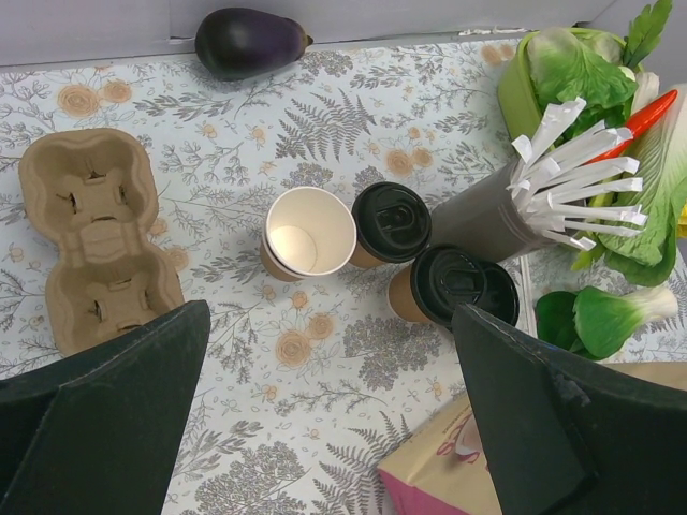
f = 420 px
1. What is the distance between the camera and the surface at (151, 295)? In centimetres, please. Number only.
39.6
2. Tell me which of the surface at (552, 382) and the surface at (404, 401) is more distant from the lens.
surface at (404, 401)
3. I want the one farther from the camera, the surface at (434, 494) or the surface at (313, 410).
surface at (313, 410)
4. what is distance of the surface at (319, 499) to the camera
In centimetres, please. Number only.
44.1
5. Guess how far the surface at (71, 221) is from the lens. In centimetres, please. Number only.
38.5
